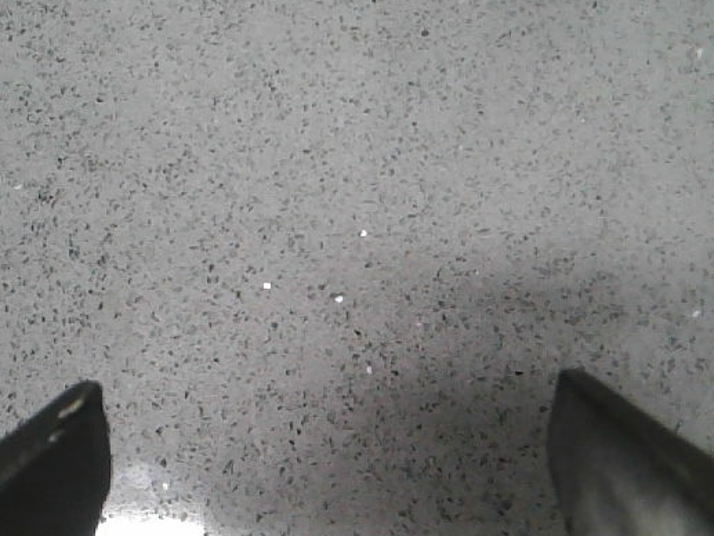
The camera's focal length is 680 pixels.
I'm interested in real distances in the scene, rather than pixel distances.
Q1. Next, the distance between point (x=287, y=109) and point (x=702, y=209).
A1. 16.8 centimetres

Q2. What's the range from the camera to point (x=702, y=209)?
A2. 27.3 centimetres

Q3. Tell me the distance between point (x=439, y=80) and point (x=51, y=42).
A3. 16.5 centimetres

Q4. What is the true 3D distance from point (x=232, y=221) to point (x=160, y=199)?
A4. 3.0 centimetres

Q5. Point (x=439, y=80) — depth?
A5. 28.3 centimetres

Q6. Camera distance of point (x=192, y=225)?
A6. 26.4 centimetres

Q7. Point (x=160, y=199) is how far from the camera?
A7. 26.6 centimetres

